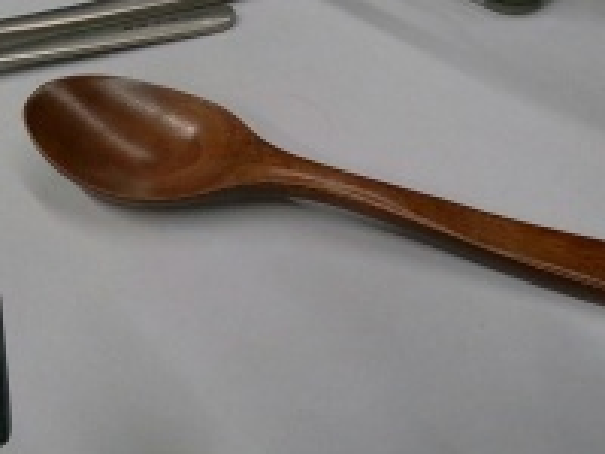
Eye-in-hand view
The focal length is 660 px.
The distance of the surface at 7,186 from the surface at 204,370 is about 8.7 cm.
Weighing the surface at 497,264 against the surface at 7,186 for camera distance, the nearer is the surface at 497,264.
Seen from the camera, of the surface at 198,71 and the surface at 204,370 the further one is the surface at 198,71.
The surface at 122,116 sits 17.3 cm from the camera.
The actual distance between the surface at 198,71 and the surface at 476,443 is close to 14.0 cm.
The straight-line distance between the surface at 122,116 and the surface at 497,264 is 10.2 cm.
